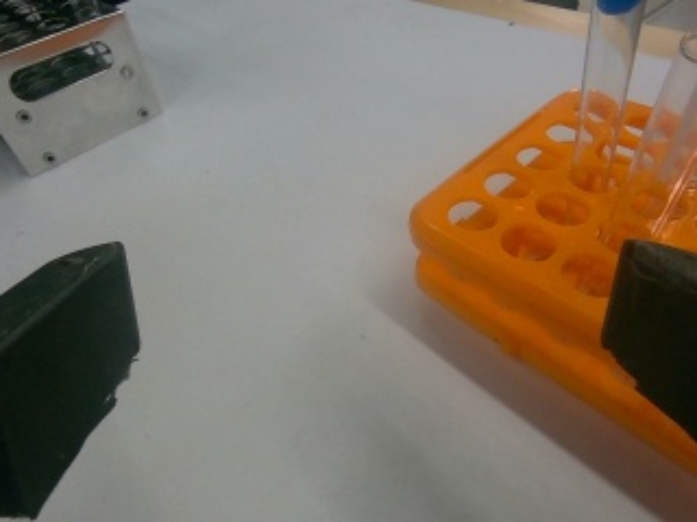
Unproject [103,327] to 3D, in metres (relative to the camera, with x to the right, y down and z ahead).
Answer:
(-0.039, 0.011, 0.073)

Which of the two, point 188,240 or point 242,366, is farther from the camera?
point 188,240

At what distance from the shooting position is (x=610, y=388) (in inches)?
5.86

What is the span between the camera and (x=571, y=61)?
0.344 meters

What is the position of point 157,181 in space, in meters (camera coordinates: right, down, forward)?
(-0.118, -0.049, 0.288)

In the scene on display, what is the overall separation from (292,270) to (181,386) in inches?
2.85

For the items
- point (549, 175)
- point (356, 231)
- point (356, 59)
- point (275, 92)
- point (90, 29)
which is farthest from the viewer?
point (356, 59)

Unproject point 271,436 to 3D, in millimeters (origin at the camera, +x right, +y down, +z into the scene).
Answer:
(-28, 64, 172)

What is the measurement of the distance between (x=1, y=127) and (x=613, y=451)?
0.354m

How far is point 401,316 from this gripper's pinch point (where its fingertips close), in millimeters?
95

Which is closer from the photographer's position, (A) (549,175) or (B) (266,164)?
(A) (549,175)

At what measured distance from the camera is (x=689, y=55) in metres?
0.114

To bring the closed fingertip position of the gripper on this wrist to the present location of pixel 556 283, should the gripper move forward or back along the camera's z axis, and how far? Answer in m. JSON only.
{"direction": "forward", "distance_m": 0.036}

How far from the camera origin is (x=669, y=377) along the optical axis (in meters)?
0.075

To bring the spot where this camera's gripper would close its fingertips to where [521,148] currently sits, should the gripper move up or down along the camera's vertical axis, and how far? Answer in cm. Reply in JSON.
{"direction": "up", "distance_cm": 5.5}

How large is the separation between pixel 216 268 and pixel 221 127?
0.445 ft

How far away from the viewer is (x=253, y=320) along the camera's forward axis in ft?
0.685

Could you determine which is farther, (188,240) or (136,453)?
(188,240)

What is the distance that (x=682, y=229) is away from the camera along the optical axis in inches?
6.28

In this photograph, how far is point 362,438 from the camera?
0.169 meters

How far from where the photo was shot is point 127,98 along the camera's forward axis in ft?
1.059

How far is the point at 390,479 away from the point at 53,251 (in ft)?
0.702

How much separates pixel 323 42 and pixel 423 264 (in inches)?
11.54

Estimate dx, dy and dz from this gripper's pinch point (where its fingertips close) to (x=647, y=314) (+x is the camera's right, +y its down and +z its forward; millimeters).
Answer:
(43, 0, -36)

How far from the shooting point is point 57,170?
30.7 centimetres

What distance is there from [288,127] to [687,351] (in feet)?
0.926

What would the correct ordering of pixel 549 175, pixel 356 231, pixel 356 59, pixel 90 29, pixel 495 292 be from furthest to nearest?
pixel 356 59 > pixel 90 29 > pixel 356 231 > pixel 549 175 > pixel 495 292
